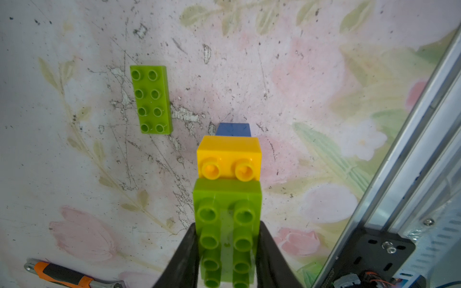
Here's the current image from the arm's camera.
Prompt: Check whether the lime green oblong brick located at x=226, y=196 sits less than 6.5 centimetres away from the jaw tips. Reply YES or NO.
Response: YES

